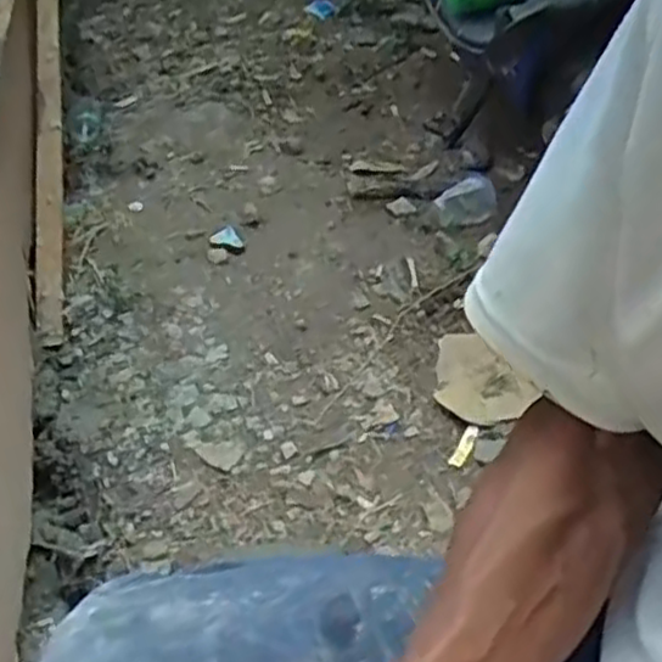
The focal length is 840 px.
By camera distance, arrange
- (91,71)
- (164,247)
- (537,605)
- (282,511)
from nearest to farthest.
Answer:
(537,605), (282,511), (164,247), (91,71)

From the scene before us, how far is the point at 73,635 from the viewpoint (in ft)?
1.614

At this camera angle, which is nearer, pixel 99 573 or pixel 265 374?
pixel 99 573

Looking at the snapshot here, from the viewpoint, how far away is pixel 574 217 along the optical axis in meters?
0.382

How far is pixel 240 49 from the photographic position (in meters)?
1.790

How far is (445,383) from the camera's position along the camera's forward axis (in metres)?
1.064

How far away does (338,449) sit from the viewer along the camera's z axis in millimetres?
981

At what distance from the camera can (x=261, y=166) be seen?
1416mm

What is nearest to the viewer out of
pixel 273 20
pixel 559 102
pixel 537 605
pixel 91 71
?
pixel 537 605

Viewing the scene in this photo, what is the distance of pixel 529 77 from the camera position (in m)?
1.069

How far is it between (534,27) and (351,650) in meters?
0.799

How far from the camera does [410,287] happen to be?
1200mm

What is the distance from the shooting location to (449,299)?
1177 mm

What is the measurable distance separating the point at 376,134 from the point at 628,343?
121.5 cm

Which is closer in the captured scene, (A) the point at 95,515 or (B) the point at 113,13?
(A) the point at 95,515

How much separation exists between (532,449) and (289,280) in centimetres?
78.4

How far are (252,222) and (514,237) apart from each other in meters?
0.919

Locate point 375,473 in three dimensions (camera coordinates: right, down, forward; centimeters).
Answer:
(4.9, 15.9, 95.6)

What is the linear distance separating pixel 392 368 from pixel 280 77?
32.80 inches

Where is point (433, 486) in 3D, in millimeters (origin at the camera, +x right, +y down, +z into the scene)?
(112, 170, 950)

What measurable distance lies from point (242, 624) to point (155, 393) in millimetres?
588

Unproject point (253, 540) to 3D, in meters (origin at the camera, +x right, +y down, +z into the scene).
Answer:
(-0.082, 0.221, 0.896)

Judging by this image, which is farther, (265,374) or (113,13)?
(113,13)
